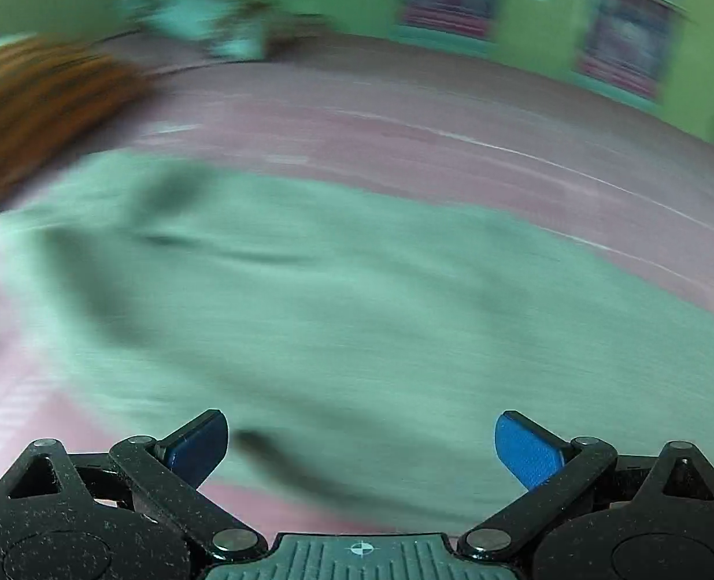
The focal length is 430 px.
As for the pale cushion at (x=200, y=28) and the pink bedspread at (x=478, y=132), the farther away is the pale cushion.
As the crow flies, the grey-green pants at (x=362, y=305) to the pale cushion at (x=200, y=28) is 77 cm.
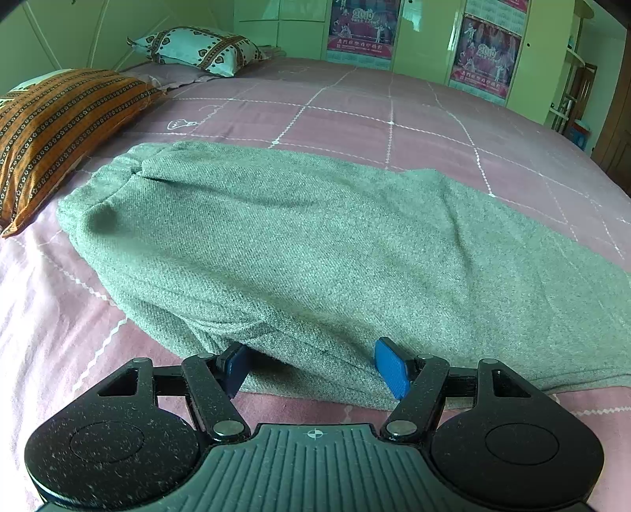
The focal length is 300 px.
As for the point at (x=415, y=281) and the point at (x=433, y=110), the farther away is the point at (x=433, y=110).
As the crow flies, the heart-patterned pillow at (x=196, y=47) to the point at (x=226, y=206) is 72 cm.
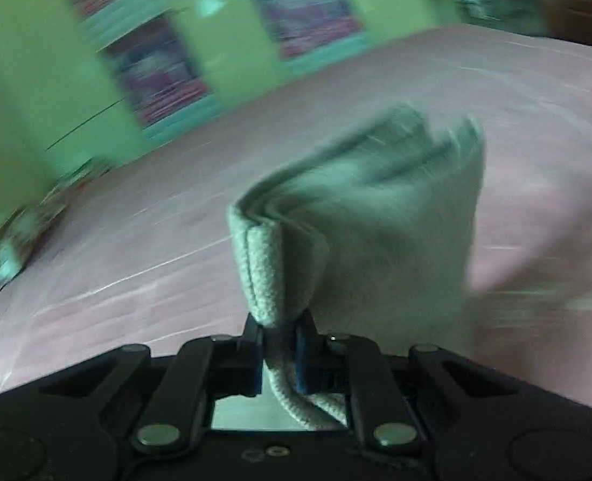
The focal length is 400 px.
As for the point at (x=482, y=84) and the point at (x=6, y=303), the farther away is the point at (x=6, y=303).
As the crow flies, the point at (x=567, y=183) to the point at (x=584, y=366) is 20 cm.
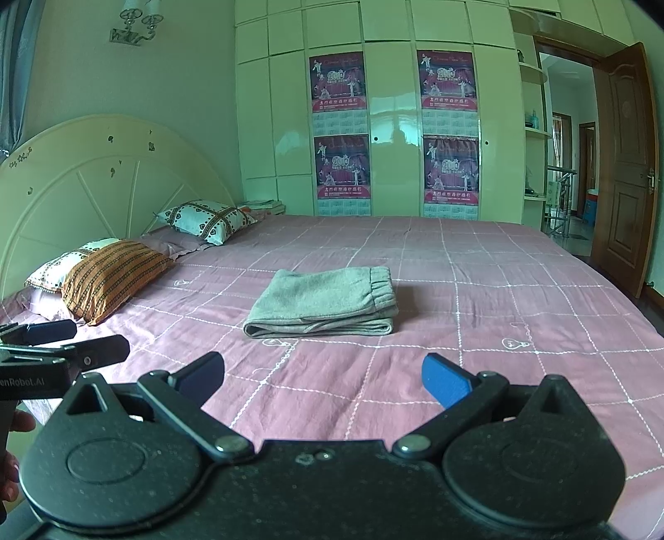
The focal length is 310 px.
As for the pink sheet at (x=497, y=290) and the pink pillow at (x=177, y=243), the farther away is the pink pillow.
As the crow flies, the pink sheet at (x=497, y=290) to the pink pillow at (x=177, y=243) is 117 cm.
